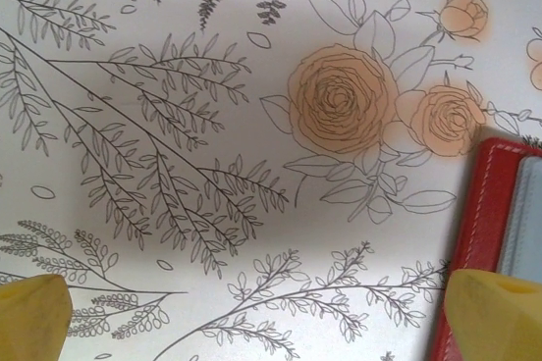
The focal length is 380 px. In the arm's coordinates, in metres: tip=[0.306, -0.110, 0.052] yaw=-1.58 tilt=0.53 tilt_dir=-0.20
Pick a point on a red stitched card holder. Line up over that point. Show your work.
Red stitched card holder: pixel (489, 198)
Going straight down, the gripper lands at: (245, 256)
Error right in the image ≈ 0.087 m
Error up in the image ≈ 0.018 m
Image right, in the arm's axes = (cos(yaw), sin(yaw)) = (cos(-1.58), sin(-1.58)) = (-0.009, -1.000)
Image up, in the arm's axes = (-sin(yaw), cos(yaw)) = (1.000, -0.009)
Move = error right × image right + error up × image up = 0.087 × (-0.009, -1.000) + 0.018 × (1.000, -0.009) = (0.017, -0.087) m
Goal = tip + move = (0.306, -0.110) + (0.017, -0.087) = (0.323, -0.197) m
Distance to move = √(0.017² + (-0.087)²) = 0.089 m
Lined up before moving (within 0.02 m)? 0.089 ≥ 0.02, so no
